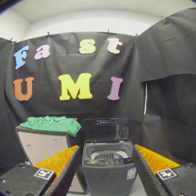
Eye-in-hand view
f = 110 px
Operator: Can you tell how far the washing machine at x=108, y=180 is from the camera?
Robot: I'd say 52 centimetres.
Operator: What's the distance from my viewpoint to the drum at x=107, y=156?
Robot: Approximately 75 centimetres.
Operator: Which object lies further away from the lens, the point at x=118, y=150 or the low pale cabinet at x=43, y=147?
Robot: The point at x=118, y=150 is further.
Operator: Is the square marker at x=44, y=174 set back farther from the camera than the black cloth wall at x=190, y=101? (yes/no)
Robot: no
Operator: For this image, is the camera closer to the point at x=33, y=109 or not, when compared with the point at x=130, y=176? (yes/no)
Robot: no
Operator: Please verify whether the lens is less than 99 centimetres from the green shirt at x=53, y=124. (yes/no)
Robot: yes
